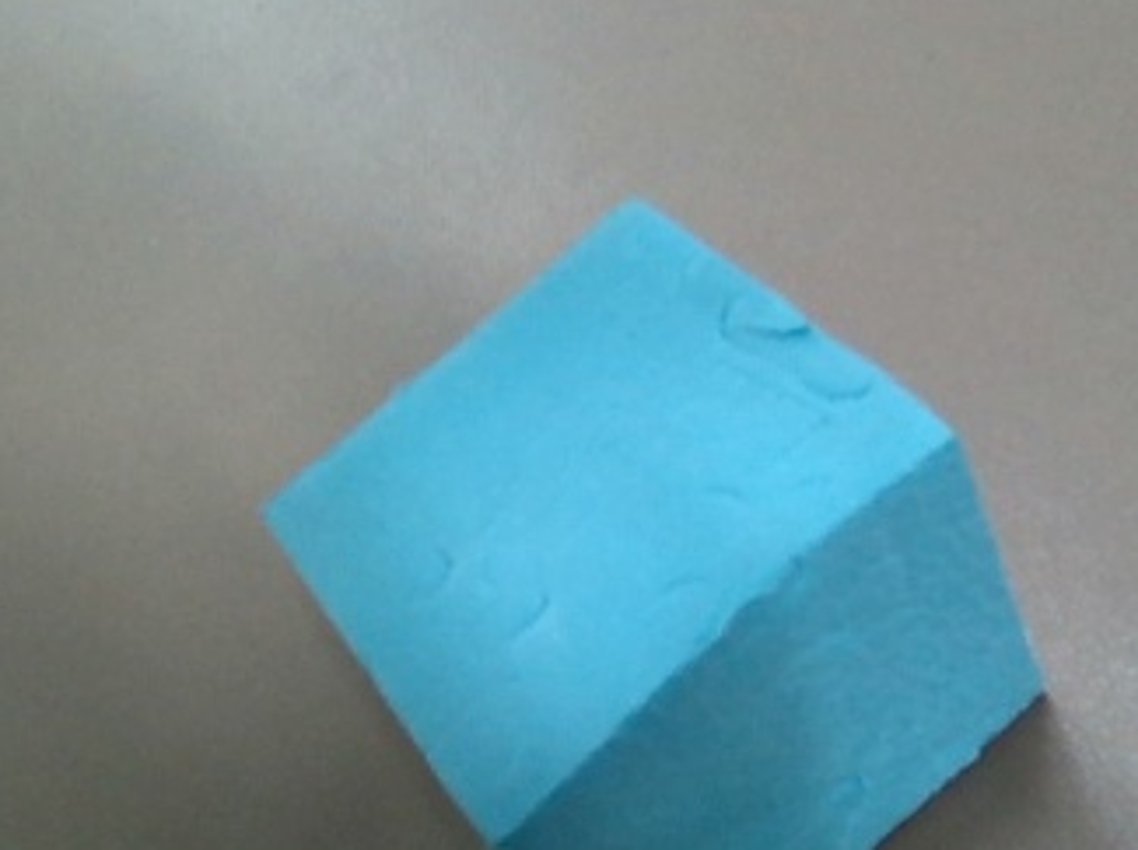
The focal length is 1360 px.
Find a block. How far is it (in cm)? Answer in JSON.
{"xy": [653, 557], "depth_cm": 14.0}
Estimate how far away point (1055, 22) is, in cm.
25.8
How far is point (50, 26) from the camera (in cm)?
39.9
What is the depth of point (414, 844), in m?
0.20
